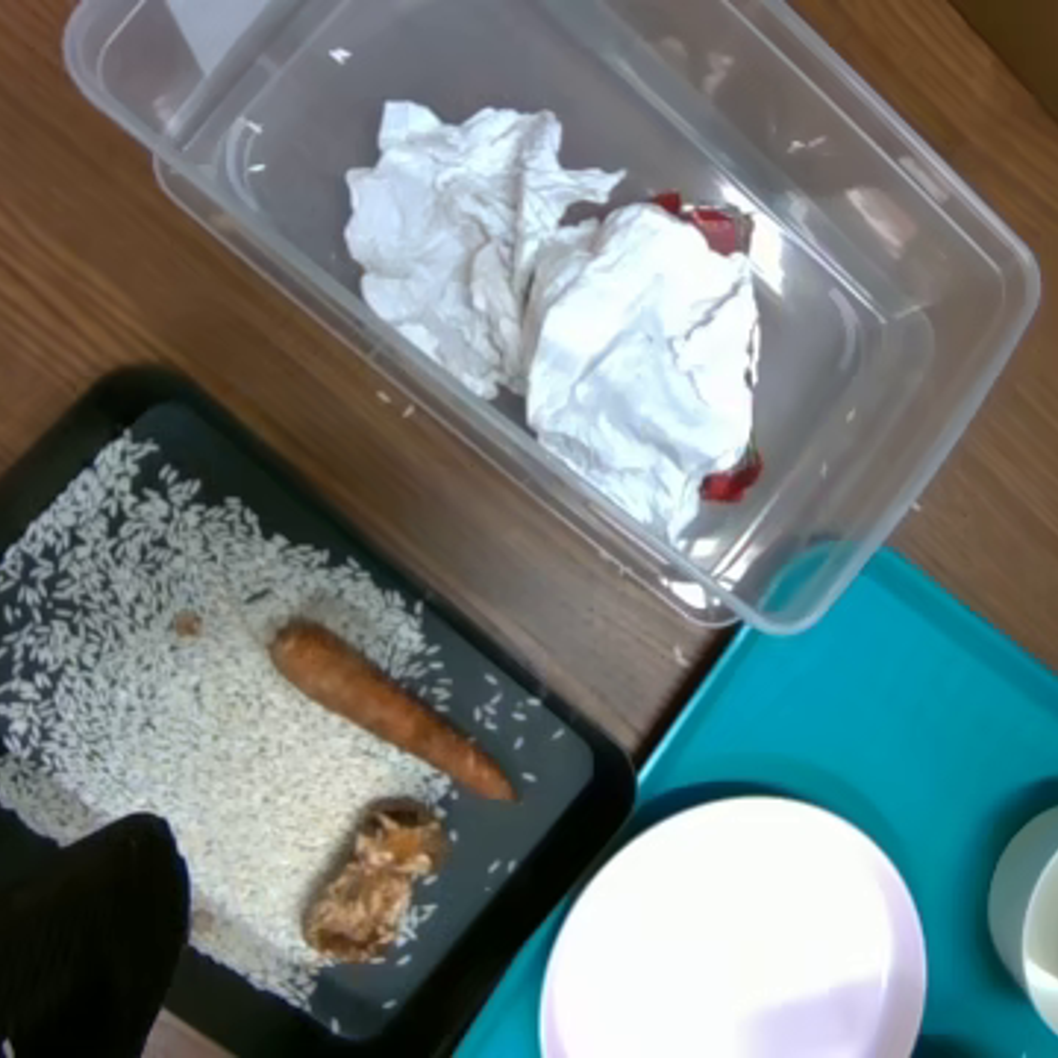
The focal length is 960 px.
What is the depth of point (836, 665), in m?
0.47
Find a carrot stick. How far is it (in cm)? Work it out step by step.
Pixel: (324, 665)
Edges: (277, 634), (506, 798)
Size in pixels = √((506 − 277)² + (798 − 634)²) = 282 px
Real size ≈ 11.9 cm
Depth = focal length × real size ÷ size in pixels = 960 × 11.9 ÷ 282 = 40.5 cm
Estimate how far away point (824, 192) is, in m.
0.43
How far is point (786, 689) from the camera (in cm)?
45.9
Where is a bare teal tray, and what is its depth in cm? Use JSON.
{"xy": [886, 718], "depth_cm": 47.3}
